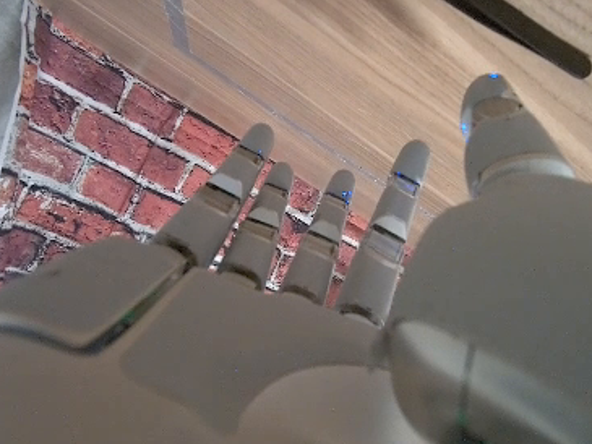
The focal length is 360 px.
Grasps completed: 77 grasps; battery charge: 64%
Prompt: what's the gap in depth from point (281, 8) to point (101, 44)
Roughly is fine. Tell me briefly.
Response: Something like 13 inches.

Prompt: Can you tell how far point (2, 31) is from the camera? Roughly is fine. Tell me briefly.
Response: Looks like 19 inches.

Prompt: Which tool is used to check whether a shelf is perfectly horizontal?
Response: A spirit level

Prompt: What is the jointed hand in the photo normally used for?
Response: It is normally used for gripping and handling objects.

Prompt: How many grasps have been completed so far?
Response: 77 grasps

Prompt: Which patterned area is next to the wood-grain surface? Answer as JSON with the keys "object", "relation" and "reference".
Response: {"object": "red brick-patterned area", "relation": "next to", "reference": "wood-grain surface"}

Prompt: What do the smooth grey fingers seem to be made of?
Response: They seem to be made of a hard material such as plastic or metal.

